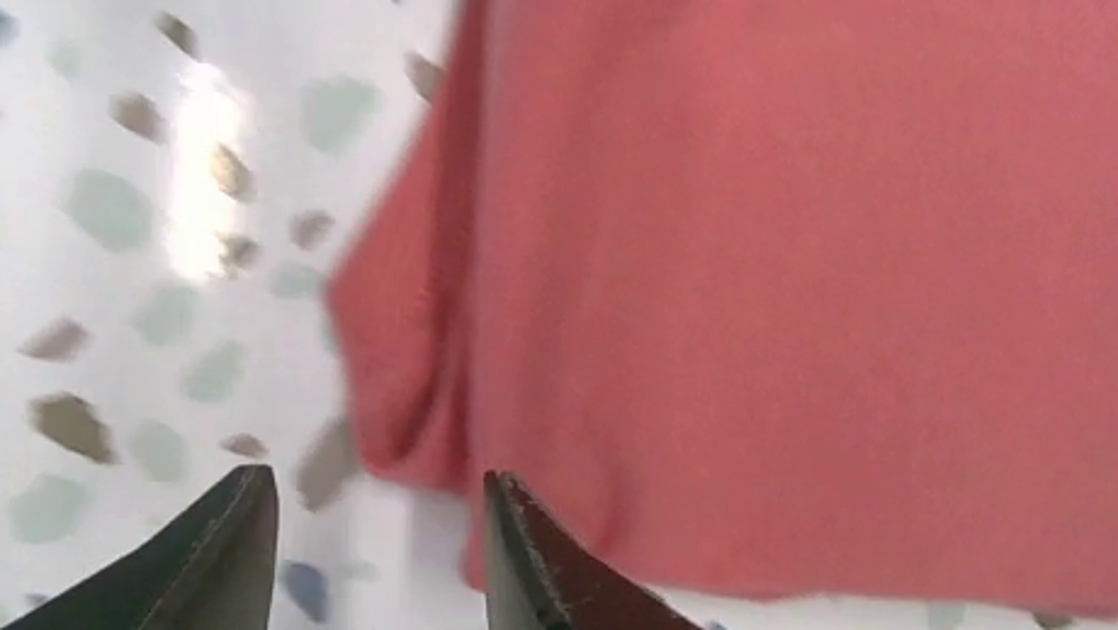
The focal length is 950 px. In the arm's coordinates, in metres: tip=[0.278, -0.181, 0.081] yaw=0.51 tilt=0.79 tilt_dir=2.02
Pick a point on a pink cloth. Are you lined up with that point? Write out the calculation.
Pink cloth: pixel (778, 242)
Where the gripper would land if it went straight down: (369, 425)
Error right in the image ≈ 0.087 m
Error up in the image ≈ 0.042 m
Image right, in the arm's axes = (cos(yaw), sin(yaw)) = (cos(0.51), sin(0.51)) = (0.873, 0.488)
Image up, in the arm's axes = (-sin(yaw), cos(yaw)) = (-0.488, 0.873)
Move = error right × image right + error up × image up = 0.087 × (0.873, 0.488) + 0.042 × (-0.488, 0.873) = (0.055, 0.079) m
Target = tip + move = (0.278, -0.181) + (0.055, 0.079) = (0.333, -0.102) m
Distance to move = √(0.055² + 0.079²) = 0.096 m
Lined up (within 0.02 m)? 0.096 ≥ 0.02, so no
